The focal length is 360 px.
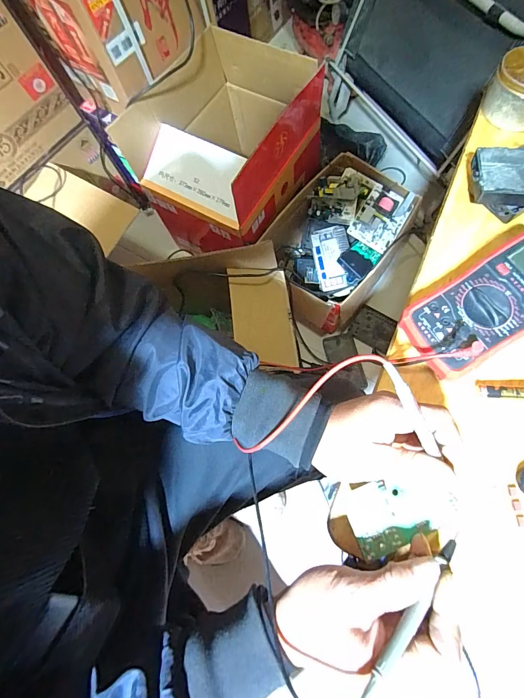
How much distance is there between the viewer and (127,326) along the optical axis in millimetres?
333

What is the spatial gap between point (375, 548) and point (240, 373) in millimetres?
186

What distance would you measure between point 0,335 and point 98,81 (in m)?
0.77

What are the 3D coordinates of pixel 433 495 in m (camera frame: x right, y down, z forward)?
(0.151, 0.126, 0.315)

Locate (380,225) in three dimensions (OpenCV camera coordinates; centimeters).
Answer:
(28.3, -29.8, 80.6)

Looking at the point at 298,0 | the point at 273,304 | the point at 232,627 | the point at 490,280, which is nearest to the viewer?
the point at 232,627

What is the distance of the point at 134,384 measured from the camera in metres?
0.35

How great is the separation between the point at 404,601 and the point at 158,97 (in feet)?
3.02

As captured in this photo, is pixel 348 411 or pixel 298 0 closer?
pixel 348 411

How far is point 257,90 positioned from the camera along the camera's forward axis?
33.50 inches

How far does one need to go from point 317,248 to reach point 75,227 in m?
0.64

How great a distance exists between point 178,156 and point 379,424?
2.426 ft

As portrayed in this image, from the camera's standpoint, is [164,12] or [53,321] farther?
[164,12]

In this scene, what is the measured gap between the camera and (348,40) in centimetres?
85.3

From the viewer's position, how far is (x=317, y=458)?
0.32 meters

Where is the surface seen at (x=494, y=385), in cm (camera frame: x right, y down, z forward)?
(23.9, 3.5, 35.2)

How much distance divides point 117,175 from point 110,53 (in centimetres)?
36.0

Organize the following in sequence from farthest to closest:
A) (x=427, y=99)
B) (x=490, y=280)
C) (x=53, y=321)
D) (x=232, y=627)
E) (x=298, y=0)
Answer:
1. (x=298, y=0)
2. (x=427, y=99)
3. (x=490, y=280)
4. (x=232, y=627)
5. (x=53, y=321)

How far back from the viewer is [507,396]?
0.34 meters

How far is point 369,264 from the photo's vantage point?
0.80 meters

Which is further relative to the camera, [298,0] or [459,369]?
[298,0]

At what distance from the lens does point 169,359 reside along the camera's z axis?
34.2 cm

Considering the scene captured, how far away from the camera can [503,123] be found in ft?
1.44
